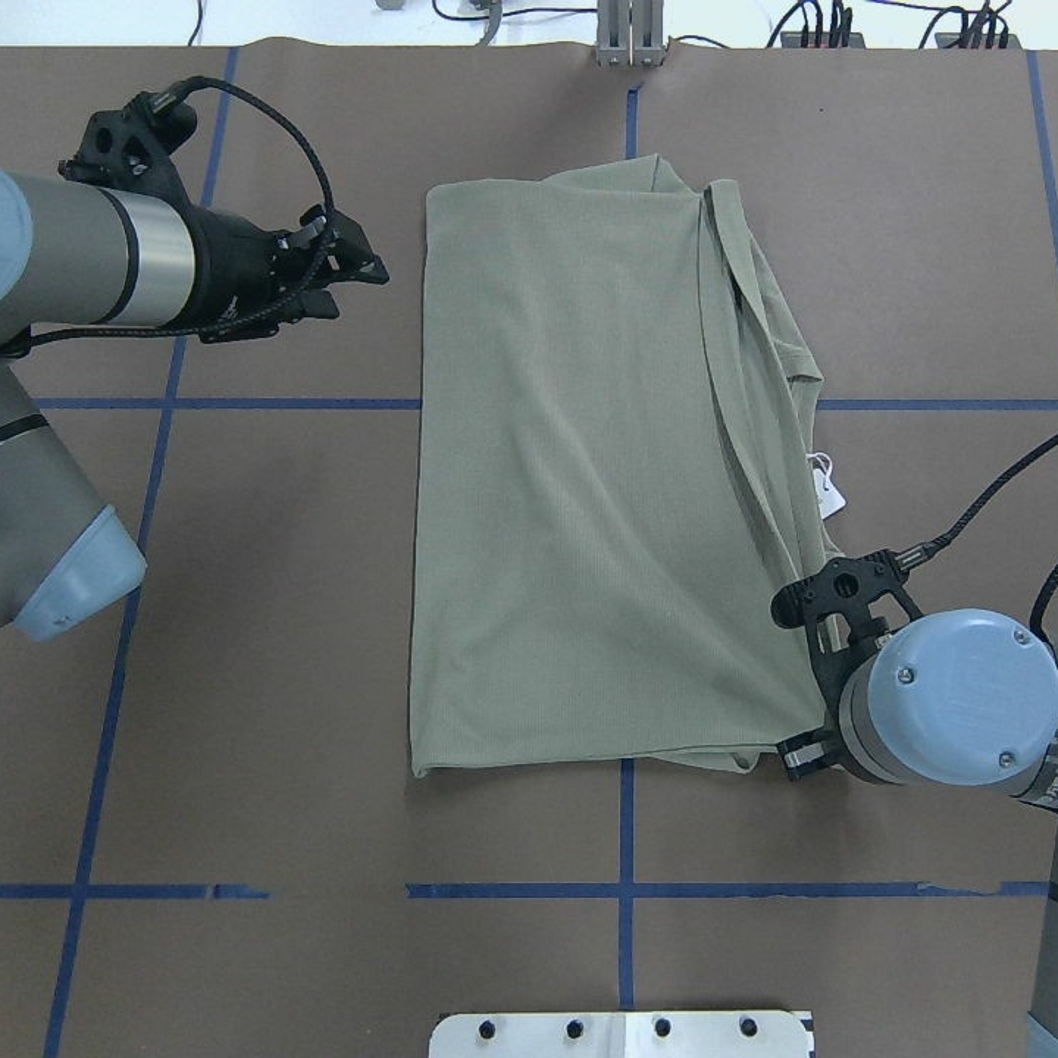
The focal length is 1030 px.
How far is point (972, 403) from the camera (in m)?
0.90
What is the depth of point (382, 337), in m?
0.93
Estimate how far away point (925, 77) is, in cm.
103.1
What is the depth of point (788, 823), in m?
0.78
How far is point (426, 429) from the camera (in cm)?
87.9
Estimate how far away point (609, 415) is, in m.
0.88
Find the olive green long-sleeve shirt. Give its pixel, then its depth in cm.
(619, 393), 88.9 cm
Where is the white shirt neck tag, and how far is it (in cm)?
(830, 500), 86.2 cm
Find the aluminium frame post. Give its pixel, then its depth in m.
(628, 33), 0.992 m
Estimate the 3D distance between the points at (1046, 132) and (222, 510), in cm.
84.6
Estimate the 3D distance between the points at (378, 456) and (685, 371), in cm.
27.6
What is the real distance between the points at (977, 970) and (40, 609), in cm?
65.5
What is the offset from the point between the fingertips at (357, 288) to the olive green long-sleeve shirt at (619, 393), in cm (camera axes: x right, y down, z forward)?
19.3, 6.3, 11.6
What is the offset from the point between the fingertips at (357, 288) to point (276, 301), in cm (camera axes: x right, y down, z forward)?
-1.6, 3.7, -12.3
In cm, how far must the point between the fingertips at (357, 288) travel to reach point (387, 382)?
13.9
